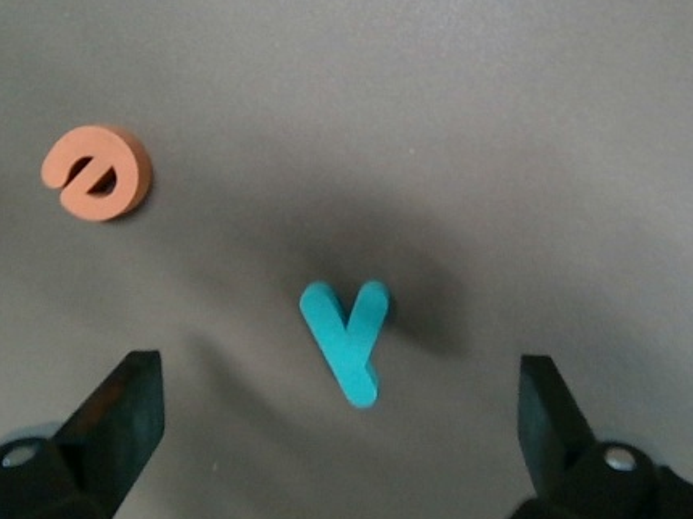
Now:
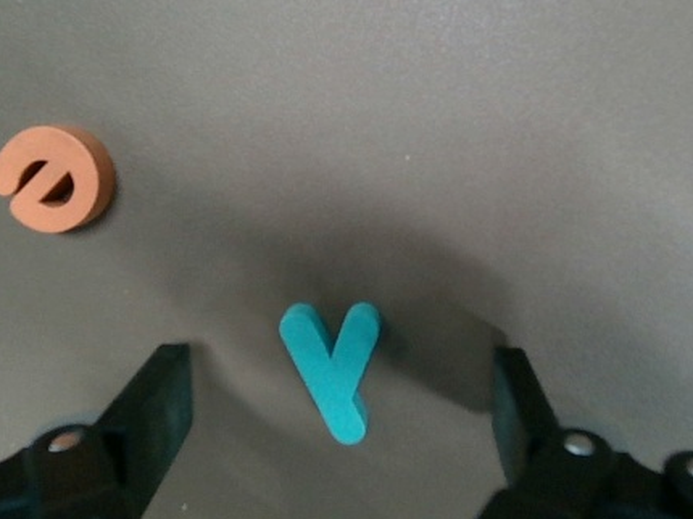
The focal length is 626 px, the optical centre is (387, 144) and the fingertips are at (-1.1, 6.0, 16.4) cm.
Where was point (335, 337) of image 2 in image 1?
[349, 311]
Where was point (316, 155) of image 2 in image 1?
[331, 150]
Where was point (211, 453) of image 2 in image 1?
[238, 416]
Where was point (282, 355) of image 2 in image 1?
[302, 327]
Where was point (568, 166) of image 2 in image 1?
[556, 158]
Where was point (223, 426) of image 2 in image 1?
[248, 391]
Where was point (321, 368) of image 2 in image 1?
[337, 339]
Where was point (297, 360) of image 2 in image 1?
[315, 332]
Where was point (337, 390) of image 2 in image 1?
[351, 359]
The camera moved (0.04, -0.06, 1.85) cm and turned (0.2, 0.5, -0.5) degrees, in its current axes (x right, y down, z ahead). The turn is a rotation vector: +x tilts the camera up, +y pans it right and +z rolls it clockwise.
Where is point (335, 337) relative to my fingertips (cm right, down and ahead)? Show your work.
In image 1: (349, 311)
Lens distortion: small
Without the rotation = (349, 311) rotated by (-0.2, -0.5, 0.5) degrees = (342, 313)
Disparity in y = 313 - 337 = -24 px
Pixels from centre = 313 - 144 = 169 px
Depth = (focal length × move down - pixels from centre × move ahead) / disparity = (626 × (-0.06) - 169 × 1.85) / (-24) = (-37.56 - 312.65) / (-24) = -350.21 / (-24) = 14.6 cm
Right of the camera = (x - centre x) × depth / focal length = (335 - 387) × 14.6 / 626 = -1.2 cm
Down from the camera = (y - centre y) × depth / focal length = (337 - 144) × 14.6 / 626 = 4.5 cm
Offset = (right, down, depth) - fingertips = (-1.2, 4.5, 14.6) - (-1.1, 6.0, 16.4) = (-0.1, -1.5, -1.8) cm
Is that point where the fingertips would close? maybe
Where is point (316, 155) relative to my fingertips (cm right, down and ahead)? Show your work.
In image 1: (331, 150)
Lens distortion: small
Without the rotation = (331, 150) rotated by (-0.2, -0.5, 0.5) degrees = (325, 152)
Disparity in x = 325 - 316 = 9 px, too small to triangulate
Depth by eye ≈ 15.0 cm
Right of the camera = (x - centre x) × depth / focal length = (316 - 387) × 15.0 / 626 = -1.7 cm
Down from the camera = (y - centre y) × depth / focal length = (155 - 144) × 15.0 / 626 = 0.3 cm
Offset = (right, down, depth) - fingertips = (-1.7, 0.3, 15.0) - (-1.1, 6.0, 16.4) = (-0.6, -5.7, -1.4) cm
Is that point where the fingertips would close? no
